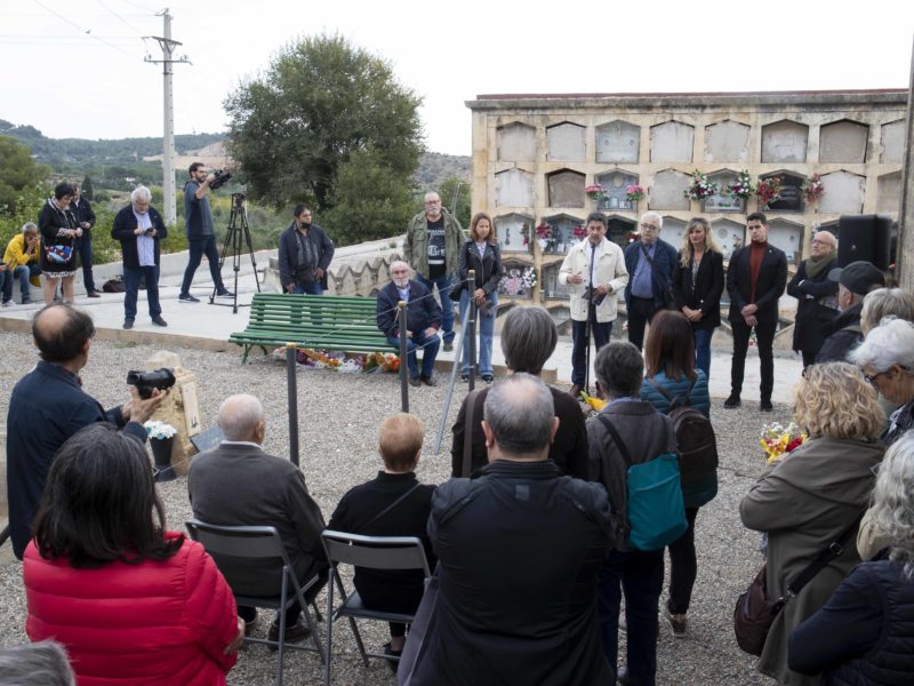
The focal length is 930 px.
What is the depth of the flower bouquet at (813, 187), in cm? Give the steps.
Edges: (815, 173), (815, 204)
True size ≈ 36.1 cm
Size in the image = 204 - 173 = 31 px
Depth = focal length · true size / size in the image = 930 · 36.1 / 31 = 1083.0 cm
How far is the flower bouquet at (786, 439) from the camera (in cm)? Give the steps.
Edges: (765, 457), (806, 435)
True size ≈ 25.4 cm
Size in the image = √((806 - 765)² + (457 - 435)²) = 47 px
Depth = focal length · true size / size in the image = 930 · 25.4 / 47 = 502.6 cm
